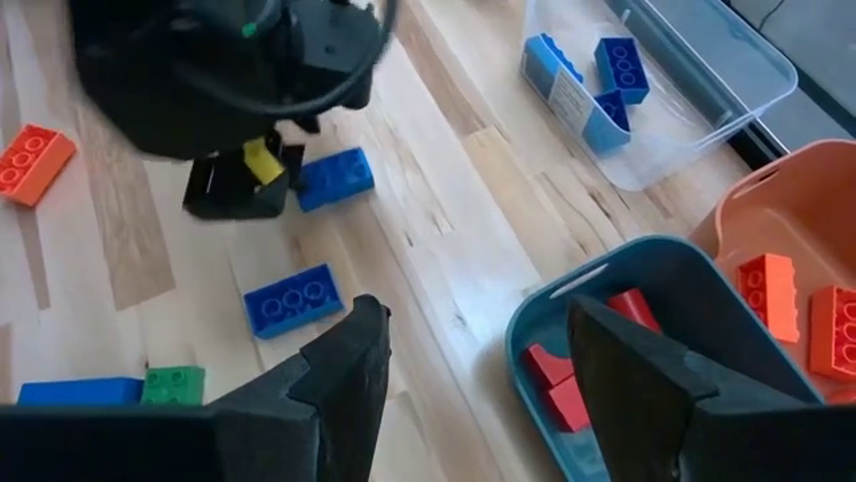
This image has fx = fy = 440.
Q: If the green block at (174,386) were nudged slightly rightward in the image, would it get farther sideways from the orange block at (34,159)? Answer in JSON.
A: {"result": "yes"}
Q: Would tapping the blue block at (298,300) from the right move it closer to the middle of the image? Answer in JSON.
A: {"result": "no"}
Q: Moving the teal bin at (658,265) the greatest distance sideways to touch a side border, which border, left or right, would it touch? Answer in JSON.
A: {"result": "left"}
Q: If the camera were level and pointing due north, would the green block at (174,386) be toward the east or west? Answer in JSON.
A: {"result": "west"}
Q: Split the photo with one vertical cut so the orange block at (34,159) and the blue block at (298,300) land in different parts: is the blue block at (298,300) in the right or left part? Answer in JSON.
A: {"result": "right"}
